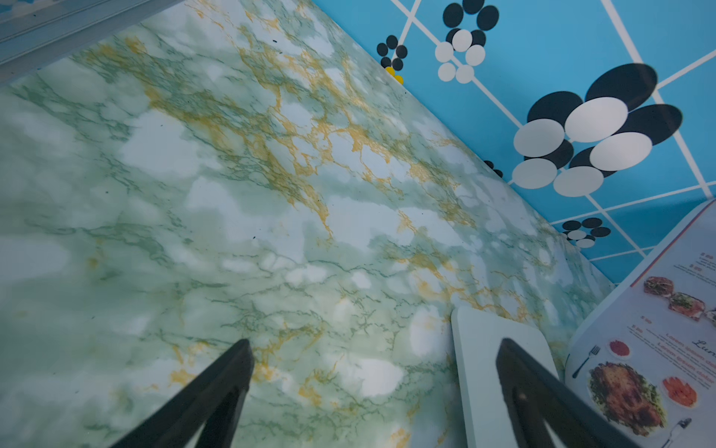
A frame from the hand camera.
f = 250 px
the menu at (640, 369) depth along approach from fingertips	0.095 m
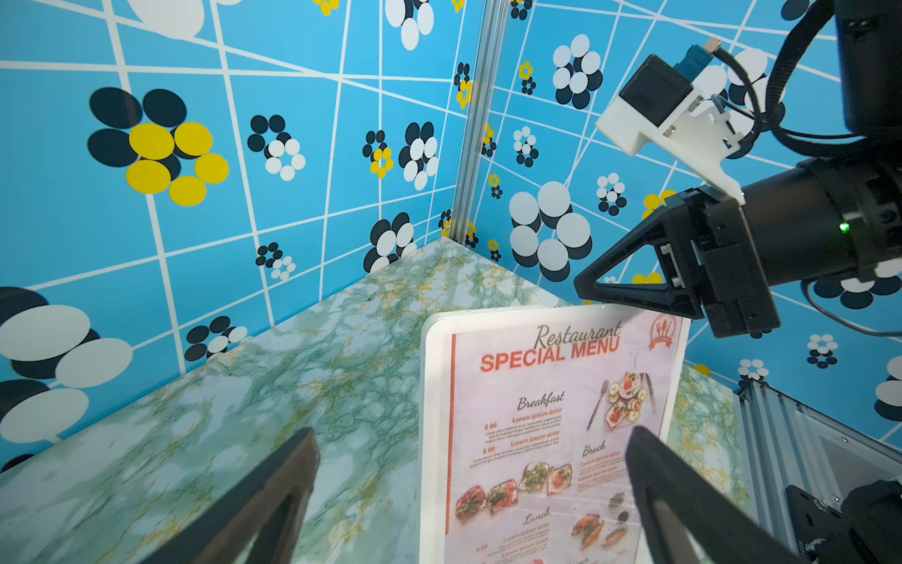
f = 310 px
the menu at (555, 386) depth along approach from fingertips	0.105 m
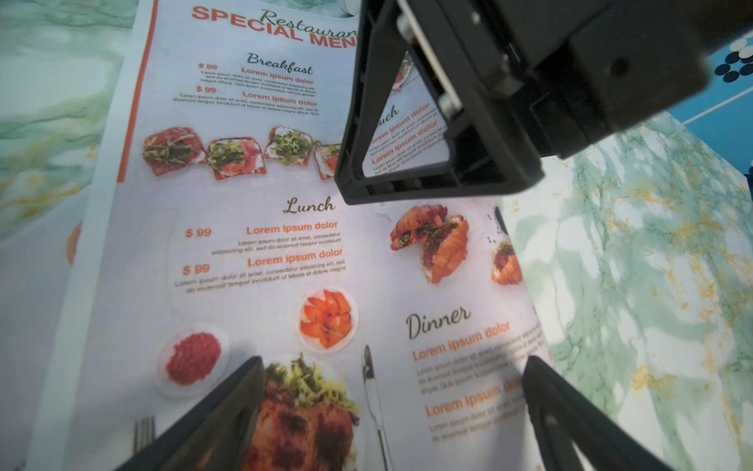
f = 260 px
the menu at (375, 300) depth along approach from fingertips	0.034 m
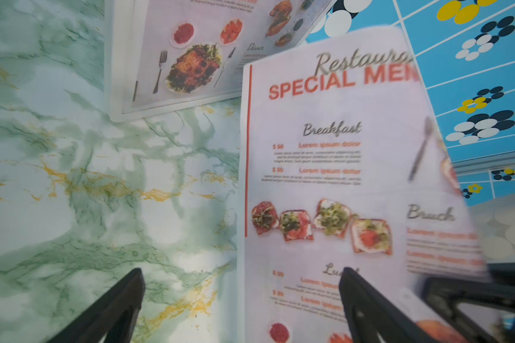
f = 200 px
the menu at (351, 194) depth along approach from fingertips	0.068 m
